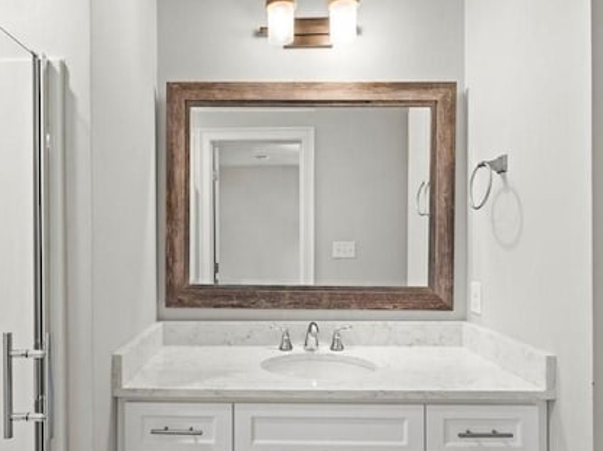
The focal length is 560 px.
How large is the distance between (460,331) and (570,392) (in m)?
0.72

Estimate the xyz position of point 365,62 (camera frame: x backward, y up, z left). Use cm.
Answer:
(-228, 64, -24)

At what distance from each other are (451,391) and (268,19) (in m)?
1.51

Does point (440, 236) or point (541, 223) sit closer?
point (541, 223)

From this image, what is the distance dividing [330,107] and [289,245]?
57cm

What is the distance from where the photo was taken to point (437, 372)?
71.5 inches

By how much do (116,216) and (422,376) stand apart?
1058 mm

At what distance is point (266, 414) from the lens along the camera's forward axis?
1.58 metres

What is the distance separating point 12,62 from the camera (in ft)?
4.21

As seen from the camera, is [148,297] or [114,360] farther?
[148,297]

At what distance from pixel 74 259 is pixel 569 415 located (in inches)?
53.8

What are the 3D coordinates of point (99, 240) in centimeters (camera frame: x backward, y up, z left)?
(-145, -4, 54)

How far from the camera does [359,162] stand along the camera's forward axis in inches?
89.8

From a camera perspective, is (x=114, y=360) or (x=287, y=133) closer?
(x=114, y=360)

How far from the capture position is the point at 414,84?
7.49 feet

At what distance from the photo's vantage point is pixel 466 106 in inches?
90.7

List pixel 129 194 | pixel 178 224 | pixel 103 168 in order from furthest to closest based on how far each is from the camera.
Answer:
pixel 178 224 > pixel 129 194 > pixel 103 168

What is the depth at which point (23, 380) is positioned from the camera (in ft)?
4.22

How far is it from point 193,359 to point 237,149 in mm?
844

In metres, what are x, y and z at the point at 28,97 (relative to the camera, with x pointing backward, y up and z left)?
(-1.30, 0.31, 0.65)

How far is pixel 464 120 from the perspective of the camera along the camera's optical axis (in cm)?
230

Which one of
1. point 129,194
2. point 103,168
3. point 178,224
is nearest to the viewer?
point 103,168

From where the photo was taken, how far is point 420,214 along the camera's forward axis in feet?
7.49
